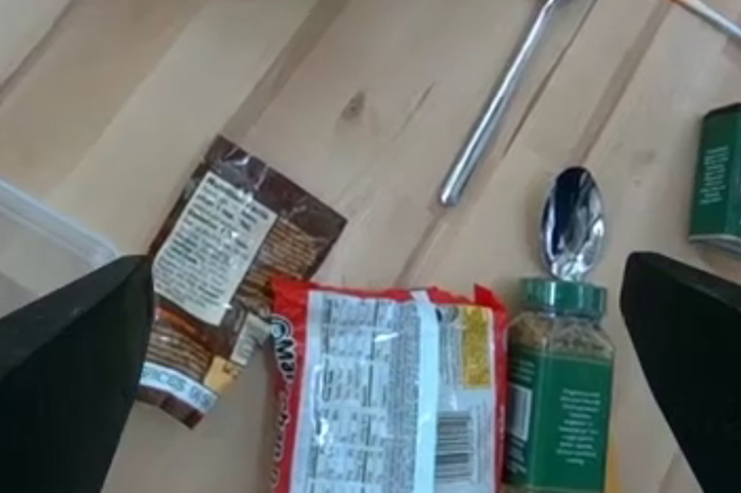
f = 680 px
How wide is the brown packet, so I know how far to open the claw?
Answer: 6.3 centimetres
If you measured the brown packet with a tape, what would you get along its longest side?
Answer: 11.9 centimetres
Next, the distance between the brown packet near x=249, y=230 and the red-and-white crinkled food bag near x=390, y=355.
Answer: 8.7 centimetres
